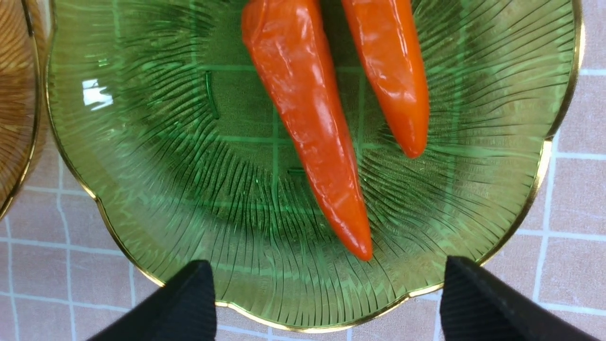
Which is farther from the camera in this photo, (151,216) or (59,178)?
(59,178)

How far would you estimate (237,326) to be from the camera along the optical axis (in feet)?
0.90

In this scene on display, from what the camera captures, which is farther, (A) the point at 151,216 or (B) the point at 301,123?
(A) the point at 151,216

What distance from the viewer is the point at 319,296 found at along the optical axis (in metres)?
0.23

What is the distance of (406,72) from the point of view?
19.2cm

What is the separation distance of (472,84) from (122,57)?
0.607 ft

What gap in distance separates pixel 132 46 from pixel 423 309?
218 millimetres

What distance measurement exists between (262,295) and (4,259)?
0.659 ft

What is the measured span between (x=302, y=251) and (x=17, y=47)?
0.680 feet

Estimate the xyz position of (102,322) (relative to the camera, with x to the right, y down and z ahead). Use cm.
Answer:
(-14.3, 9.9, 29.6)

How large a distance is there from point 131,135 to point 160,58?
0.152 feet

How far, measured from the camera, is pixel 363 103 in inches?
9.09

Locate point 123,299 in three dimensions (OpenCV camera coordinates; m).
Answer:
(-0.126, 0.081, 0.288)

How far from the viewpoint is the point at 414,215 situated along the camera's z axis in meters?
0.23

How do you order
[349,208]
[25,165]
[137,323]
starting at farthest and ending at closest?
[25,165], [349,208], [137,323]

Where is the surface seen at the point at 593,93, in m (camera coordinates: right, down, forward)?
(0.136, -0.041, 0.207)

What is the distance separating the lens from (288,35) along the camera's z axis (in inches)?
7.58

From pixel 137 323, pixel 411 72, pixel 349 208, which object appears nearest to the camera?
pixel 137 323

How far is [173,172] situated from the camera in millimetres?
254

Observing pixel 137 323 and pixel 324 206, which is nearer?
pixel 137 323

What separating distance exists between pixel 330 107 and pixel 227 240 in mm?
103

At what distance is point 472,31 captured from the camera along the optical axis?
0.689 ft

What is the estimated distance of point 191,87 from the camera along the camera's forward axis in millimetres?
248
